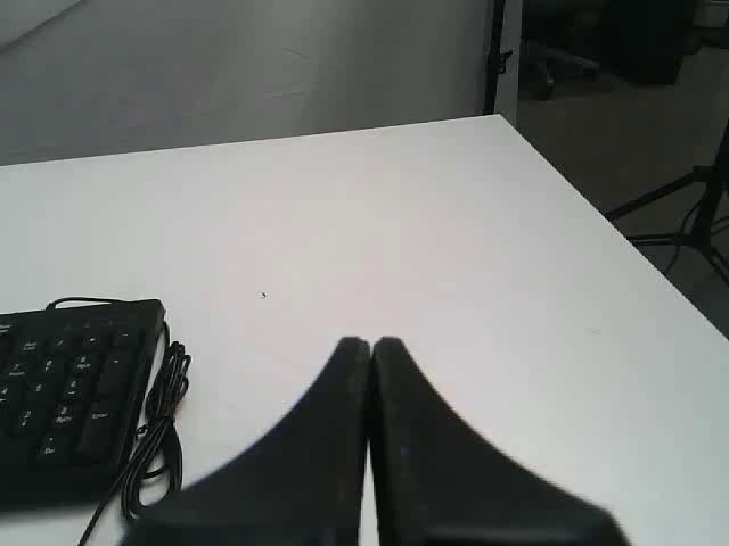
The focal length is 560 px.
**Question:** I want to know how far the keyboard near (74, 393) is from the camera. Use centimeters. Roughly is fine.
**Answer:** 30

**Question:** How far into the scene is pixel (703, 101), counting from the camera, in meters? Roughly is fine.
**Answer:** 2.41

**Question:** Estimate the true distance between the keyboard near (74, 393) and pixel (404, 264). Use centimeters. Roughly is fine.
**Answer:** 23

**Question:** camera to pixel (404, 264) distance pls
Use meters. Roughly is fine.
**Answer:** 0.42

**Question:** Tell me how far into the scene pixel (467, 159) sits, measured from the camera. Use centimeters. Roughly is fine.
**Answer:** 56

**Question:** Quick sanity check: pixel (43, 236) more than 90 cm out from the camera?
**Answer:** No

